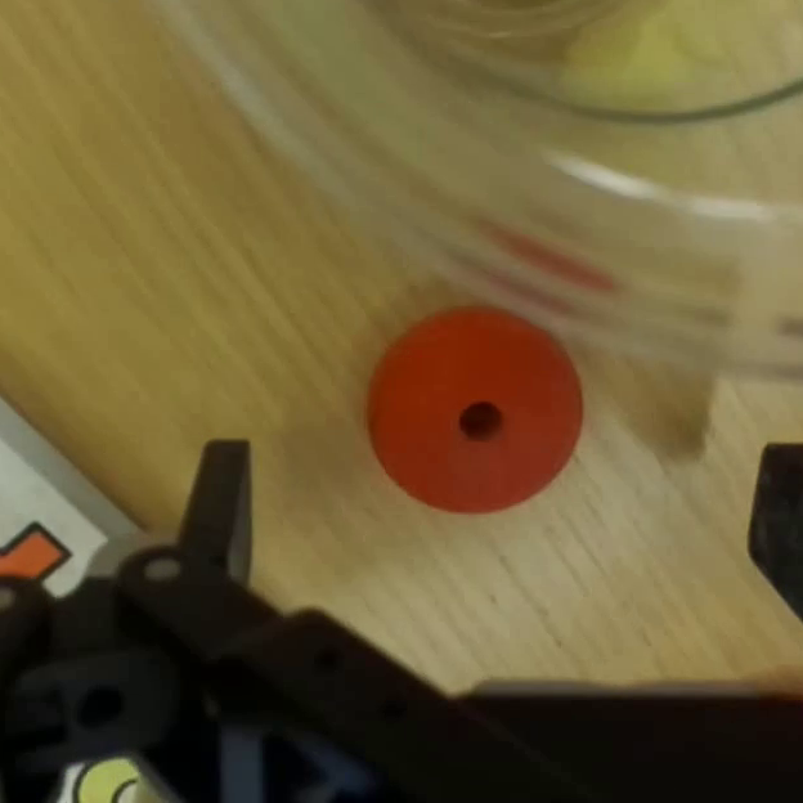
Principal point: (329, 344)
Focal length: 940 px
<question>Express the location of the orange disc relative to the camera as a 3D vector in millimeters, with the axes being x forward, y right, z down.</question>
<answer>(160, 25, 7)</answer>
